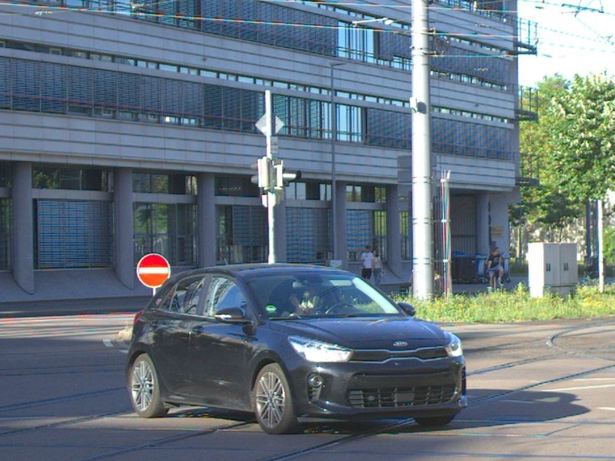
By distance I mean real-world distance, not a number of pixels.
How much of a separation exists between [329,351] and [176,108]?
55.5m

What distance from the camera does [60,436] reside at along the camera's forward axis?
19.0m

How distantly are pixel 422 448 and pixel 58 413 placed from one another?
5.35 m

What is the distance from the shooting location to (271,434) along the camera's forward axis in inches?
747

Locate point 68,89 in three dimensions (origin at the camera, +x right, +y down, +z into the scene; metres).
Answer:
(-7.17, -4.18, 68.34)

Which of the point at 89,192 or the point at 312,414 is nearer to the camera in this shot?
the point at 312,414

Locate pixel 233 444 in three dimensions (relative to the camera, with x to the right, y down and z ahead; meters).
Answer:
(-0.60, 1.70, 18.16)

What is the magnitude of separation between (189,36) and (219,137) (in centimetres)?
371

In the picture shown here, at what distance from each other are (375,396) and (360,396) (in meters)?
0.20

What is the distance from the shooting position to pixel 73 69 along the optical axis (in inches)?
2705

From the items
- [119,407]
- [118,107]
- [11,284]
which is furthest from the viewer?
[118,107]

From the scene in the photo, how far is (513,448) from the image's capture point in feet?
56.8

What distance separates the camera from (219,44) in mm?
77519

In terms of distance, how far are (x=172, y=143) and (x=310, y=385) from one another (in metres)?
55.4

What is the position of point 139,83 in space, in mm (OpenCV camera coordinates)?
(-5313, -4623, 72175)

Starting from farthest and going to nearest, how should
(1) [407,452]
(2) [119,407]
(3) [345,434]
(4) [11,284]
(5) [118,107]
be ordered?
(5) [118,107] > (4) [11,284] > (2) [119,407] > (3) [345,434] > (1) [407,452]

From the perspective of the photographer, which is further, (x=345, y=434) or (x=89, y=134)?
(x=89, y=134)

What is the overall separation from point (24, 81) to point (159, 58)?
838cm

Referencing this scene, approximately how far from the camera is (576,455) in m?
16.8

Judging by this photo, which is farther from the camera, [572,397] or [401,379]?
[572,397]

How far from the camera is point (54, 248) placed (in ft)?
224

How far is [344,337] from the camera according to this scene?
19215 millimetres

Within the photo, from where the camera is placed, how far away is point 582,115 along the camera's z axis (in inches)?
2352
